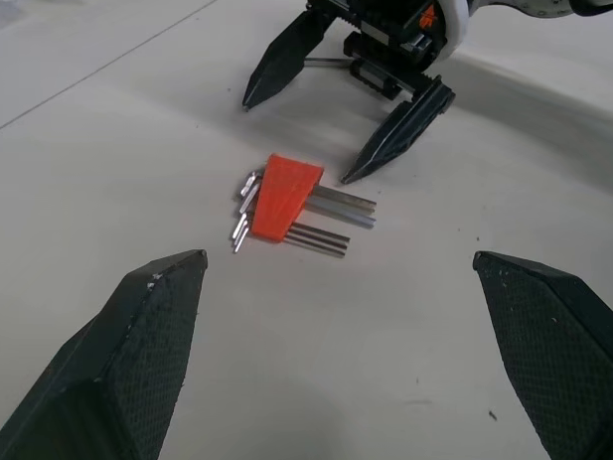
> how far is it pixel (600, 434) to pixel (382, 149)
[cm] Use a full sentence.
In the real scene, pixel (600, 434) and pixel (382, 149) are separated by 15.7 centimetres, point to point.
> What's the depth of pixel (600, 434) in this frame in cm? Use a full sentence.
The distance between the lens and pixel (600, 434) is 6.0 centimetres.
> Depth-wise, which is further back, pixel (548, 103) or pixel (538, 13)? Use a full sentence.
Between pixel (548, 103) and pixel (538, 13), the more distant from the lens is pixel (548, 103).
